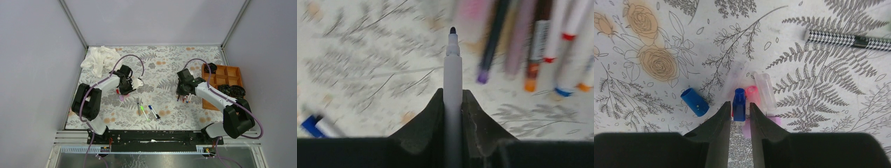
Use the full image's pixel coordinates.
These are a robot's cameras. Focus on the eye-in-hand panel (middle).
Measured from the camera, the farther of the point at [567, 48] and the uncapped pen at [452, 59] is the point at [567, 48].
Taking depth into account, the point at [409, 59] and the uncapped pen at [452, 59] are ten centimetres apart.
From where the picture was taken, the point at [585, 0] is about seventeen centimetres away.
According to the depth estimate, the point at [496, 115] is twenty-three centimetres from the camera.
